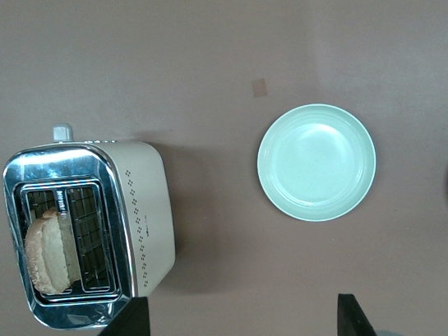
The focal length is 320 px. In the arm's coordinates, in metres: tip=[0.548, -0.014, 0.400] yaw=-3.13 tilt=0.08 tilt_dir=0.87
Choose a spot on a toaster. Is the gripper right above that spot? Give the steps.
Toaster: pixel (104, 186)
Where the gripper would land: (272, 183)
Offset right in the image ≈ -0.202 m
Offset up in the image ≈ 0.024 m
Image right, in the arm's axes = (cos(yaw), sin(yaw)) = (cos(-3.13), sin(-3.13)) = (-1.000, -0.012)
Image up, in the arm's axes = (-sin(yaw), cos(yaw)) = (0.012, -1.000)
Move = offset right * image right + offset up * image up = -0.202 * (-1.000, -0.012) + 0.024 * (0.012, -1.000) = (0.202, -0.022) m
Target = tip + move = (0.548, -0.014) + (0.202, -0.022) = (0.750, -0.036) m
Distance to move = sqrt(0.202^2 + (-0.022)^2) = 0.203 m
Lined up (within 0.02 m)? 0.203 >= 0.02, so no
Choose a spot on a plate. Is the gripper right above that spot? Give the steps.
Plate: pixel (316, 157)
Where the gripper would land: (272, 183)
Offset right in the image ≈ 0.077 m
Offset up in the image ≈ 0.043 m
Image right, in the arm's axes = (cos(yaw), sin(yaw)) = (cos(-3.13), sin(-3.13)) = (-1.000, -0.012)
Image up, in the arm's axes = (-sin(yaw), cos(yaw)) = (0.012, -1.000)
Move = offset right * image right + offset up * image up = 0.077 * (-1.000, -0.012) + 0.043 * (0.012, -1.000) = (-0.076, -0.044) m
Target = tip + move = (0.548, -0.014) + (-0.076, -0.044) = (0.472, -0.058) m
Distance to move = sqrt((-0.076)^2 + (-0.044)^2) = 0.088 m
Lined up (within 0.02 m)? 0.088 >= 0.02, so no
